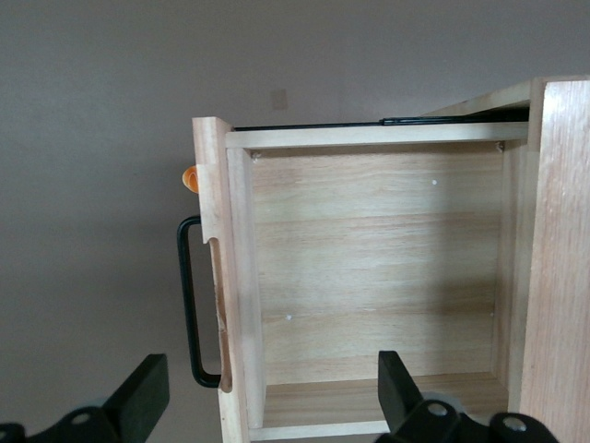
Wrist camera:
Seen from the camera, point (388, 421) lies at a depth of 132 mm.
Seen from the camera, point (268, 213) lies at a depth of 367 mm.
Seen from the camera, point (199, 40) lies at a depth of 529 mm.
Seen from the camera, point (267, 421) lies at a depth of 347 mm.
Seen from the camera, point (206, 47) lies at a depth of 532 mm.
